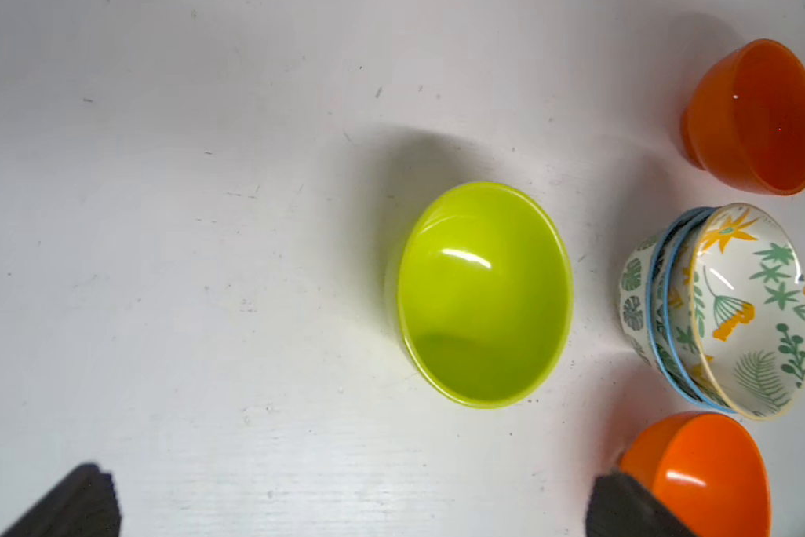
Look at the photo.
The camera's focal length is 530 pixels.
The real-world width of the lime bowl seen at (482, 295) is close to 101 millimetres.
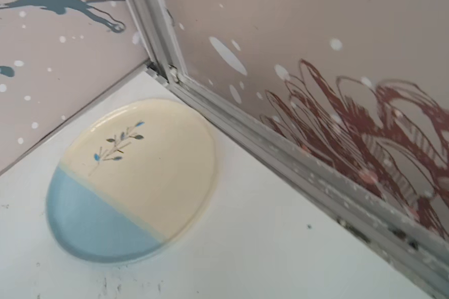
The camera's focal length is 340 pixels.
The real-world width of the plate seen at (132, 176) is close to 205 millimetres.
